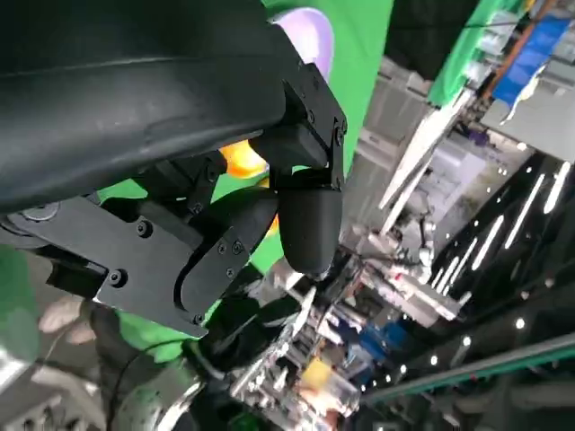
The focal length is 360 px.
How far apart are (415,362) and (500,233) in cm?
202.9

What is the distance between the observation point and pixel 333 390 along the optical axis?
320.2cm

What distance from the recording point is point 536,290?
136.57 inches

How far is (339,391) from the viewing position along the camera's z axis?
3.204m

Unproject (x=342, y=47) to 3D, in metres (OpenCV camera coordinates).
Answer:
(0.073, -0.246, 0.508)

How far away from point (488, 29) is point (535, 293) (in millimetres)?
3412

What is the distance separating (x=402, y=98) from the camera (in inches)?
49.29

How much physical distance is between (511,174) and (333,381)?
3437 mm

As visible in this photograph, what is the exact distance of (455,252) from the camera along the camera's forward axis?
5115mm

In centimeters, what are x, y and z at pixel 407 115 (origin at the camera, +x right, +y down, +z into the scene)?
(42.5, -37.7, 130.4)

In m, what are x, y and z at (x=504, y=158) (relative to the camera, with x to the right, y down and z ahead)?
(2.721, -0.753, 4.502)

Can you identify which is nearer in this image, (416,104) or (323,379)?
(416,104)

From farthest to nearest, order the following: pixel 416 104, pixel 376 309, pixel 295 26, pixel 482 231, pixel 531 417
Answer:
1. pixel 482 231
2. pixel 376 309
3. pixel 531 417
4. pixel 416 104
5. pixel 295 26

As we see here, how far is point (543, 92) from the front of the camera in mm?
1411

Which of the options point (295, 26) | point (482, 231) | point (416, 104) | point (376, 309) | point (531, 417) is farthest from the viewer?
point (482, 231)

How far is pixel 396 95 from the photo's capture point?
126.3cm

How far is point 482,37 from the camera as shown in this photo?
950 millimetres

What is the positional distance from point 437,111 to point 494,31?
350mm

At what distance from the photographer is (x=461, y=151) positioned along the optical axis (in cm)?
473.8

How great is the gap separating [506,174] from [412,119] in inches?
157.42

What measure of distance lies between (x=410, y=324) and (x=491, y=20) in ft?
14.439

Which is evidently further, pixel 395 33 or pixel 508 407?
pixel 508 407

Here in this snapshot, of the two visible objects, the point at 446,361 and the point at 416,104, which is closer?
the point at 416,104
